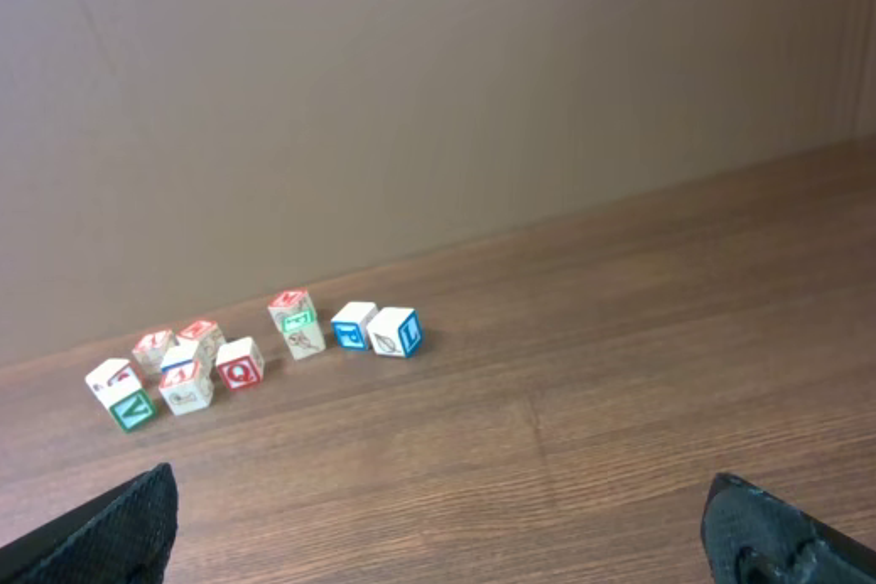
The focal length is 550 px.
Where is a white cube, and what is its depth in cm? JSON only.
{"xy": [395, 328], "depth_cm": 43.6}
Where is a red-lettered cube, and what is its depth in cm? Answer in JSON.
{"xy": [240, 365], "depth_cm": 46.2}
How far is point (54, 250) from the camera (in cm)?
58.6
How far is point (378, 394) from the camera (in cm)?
41.5
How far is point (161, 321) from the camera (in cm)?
63.9
